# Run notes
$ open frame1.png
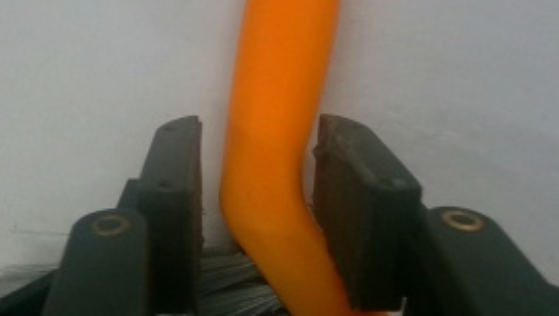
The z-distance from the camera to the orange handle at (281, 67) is 0.10 m.
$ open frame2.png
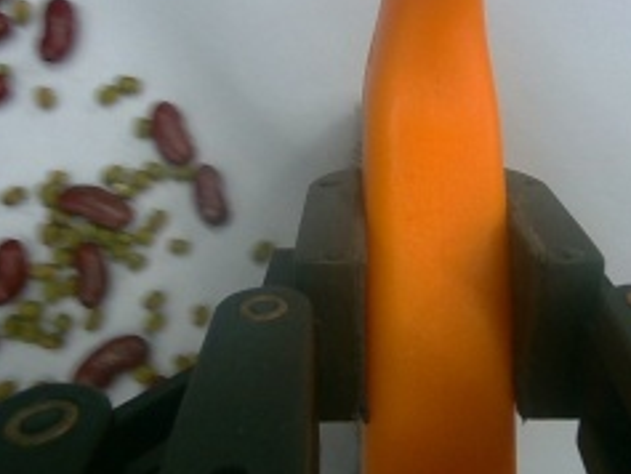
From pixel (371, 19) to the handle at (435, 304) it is 0.12 m.
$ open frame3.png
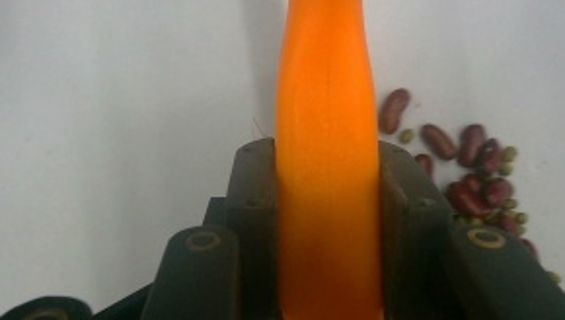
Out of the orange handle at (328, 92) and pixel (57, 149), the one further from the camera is pixel (57, 149).
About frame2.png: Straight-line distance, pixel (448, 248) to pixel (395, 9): 0.03 m.
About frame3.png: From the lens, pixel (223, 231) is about 0.07 m away.
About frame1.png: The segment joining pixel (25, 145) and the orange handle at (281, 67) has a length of 0.08 m.
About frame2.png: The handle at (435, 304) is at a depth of 0.08 m.
